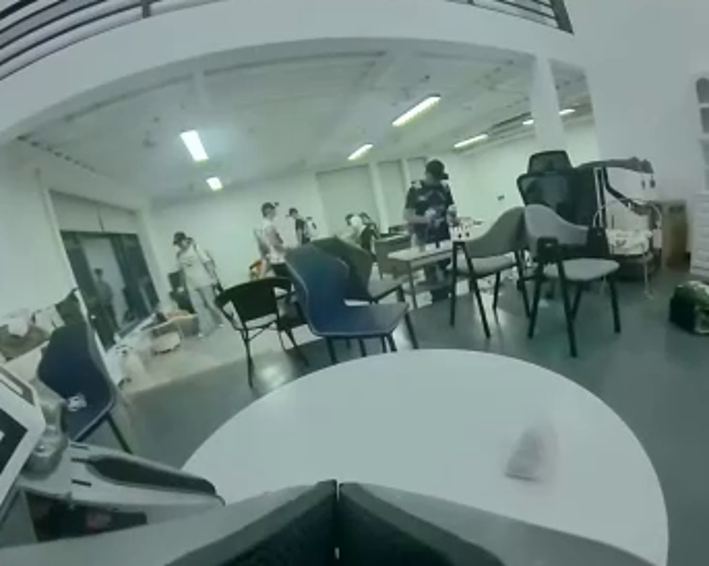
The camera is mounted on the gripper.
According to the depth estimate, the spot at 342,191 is 5.48 meters from the camera.
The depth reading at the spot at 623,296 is 2.14 meters.
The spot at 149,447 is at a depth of 1.47 meters.
